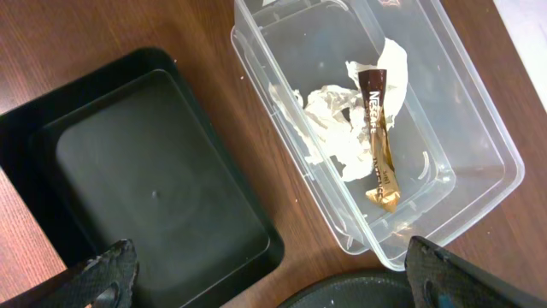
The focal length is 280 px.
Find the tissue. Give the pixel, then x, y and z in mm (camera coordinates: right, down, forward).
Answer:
(329, 112), at (67, -52, 338)

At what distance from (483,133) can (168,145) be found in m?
0.350

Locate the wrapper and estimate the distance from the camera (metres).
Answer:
(376, 145), 0.331 metres

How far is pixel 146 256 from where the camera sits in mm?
309

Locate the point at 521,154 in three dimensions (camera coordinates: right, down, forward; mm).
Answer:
(371, -1, 412)

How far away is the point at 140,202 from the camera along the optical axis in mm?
311

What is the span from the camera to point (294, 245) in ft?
1.120

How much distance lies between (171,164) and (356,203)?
9.14 inches

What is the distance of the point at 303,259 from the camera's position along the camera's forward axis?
34.2 centimetres

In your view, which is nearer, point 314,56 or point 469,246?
point 314,56

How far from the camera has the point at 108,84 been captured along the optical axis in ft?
0.995

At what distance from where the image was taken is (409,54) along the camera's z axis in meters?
0.345

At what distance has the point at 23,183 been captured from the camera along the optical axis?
26.6 centimetres

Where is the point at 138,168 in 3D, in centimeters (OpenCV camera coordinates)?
(-15.4, 1.6, 31.3)

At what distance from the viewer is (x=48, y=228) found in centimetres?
26.3

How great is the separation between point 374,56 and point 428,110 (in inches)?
3.98

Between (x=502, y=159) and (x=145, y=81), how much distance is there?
404mm

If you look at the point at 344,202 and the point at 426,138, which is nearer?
the point at 344,202

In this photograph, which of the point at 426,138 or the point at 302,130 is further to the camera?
the point at 426,138
